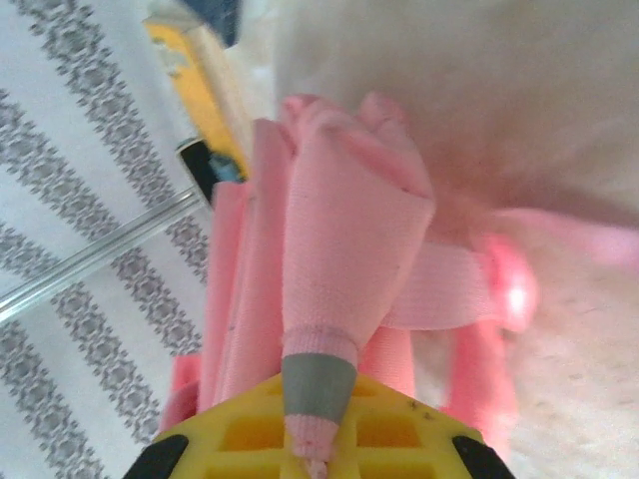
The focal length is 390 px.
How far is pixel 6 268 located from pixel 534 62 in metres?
0.90

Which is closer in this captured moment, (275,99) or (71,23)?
(275,99)

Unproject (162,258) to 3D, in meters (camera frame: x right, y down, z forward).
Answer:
(-0.354, 0.044, 0.866)

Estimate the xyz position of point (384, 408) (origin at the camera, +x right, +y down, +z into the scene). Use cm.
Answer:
(1.2, 3.1, 7.2)

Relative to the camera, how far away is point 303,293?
7.7cm

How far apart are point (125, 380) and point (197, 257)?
285 millimetres

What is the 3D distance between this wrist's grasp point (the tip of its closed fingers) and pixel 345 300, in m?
0.03

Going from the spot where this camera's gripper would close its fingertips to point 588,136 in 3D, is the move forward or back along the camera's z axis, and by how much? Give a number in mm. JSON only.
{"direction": "forward", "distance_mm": 26}

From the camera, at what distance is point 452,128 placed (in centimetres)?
16.1

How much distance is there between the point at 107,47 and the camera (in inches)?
20.54

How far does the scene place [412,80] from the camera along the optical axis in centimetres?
16.4

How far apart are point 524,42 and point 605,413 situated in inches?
7.02

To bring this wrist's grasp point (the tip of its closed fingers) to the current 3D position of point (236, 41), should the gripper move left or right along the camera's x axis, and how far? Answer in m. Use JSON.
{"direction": "left", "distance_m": 0.062}

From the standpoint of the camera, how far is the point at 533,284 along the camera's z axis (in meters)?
0.18

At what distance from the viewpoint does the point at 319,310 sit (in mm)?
75

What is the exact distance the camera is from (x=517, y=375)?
0.23 m

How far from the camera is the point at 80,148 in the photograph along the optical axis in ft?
2.04

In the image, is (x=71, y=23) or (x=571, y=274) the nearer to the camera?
(x=571, y=274)

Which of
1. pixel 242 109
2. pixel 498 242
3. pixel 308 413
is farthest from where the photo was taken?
pixel 242 109

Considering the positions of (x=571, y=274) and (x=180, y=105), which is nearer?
(x=571, y=274)

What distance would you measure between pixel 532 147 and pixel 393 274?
0.290 ft

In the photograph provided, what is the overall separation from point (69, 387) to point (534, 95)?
35.67 inches

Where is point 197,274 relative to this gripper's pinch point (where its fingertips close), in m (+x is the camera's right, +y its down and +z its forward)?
(-0.277, 0.044, 0.772)

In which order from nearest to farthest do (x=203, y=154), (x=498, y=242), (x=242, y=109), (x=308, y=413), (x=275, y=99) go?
1. (x=308, y=413)
2. (x=498, y=242)
3. (x=275, y=99)
4. (x=242, y=109)
5. (x=203, y=154)

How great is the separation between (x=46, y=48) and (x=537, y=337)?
60.1 cm

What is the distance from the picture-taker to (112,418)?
743 millimetres

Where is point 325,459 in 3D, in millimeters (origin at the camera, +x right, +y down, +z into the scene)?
(1, 34, 60)
